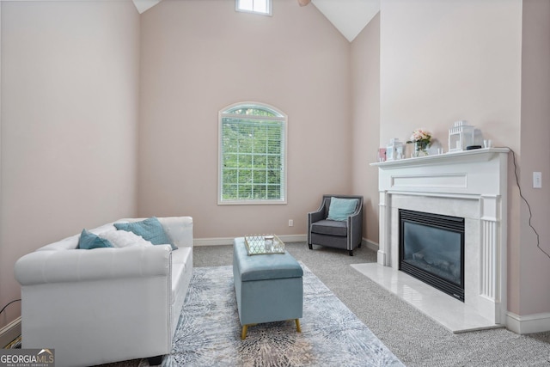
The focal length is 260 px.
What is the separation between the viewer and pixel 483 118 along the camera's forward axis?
228cm

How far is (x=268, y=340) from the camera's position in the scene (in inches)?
75.0

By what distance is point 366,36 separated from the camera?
15.6 feet

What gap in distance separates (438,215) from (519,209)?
82 centimetres

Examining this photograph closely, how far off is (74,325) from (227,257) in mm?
2580

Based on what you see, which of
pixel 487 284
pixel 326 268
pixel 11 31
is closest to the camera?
pixel 11 31

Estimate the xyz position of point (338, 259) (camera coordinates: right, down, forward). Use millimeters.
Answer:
(949, 1136, 3965)

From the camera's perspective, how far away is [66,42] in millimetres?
2377

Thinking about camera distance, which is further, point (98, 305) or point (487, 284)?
point (487, 284)

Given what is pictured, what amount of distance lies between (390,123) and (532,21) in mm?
1657

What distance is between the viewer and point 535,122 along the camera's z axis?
2031 mm

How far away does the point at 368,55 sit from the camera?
15.5 feet

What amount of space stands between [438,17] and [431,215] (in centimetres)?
208

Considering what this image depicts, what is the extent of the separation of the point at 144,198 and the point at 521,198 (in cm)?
488

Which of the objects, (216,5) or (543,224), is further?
(216,5)

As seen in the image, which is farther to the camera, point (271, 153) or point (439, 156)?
point (271, 153)

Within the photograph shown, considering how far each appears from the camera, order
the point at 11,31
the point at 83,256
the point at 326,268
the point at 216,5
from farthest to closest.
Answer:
the point at 216,5
the point at 326,268
the point at 11,31
the point at 83,256

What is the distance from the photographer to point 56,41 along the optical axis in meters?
2.24

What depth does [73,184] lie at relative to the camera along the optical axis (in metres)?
2.51

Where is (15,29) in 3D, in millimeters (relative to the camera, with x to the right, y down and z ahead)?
(-1828, -1085, 1862)

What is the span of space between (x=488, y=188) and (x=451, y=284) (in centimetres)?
106

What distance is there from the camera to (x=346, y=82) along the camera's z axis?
17.5 feet

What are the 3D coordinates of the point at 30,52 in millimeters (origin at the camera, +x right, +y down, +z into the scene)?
(-1836, -981, 1982)
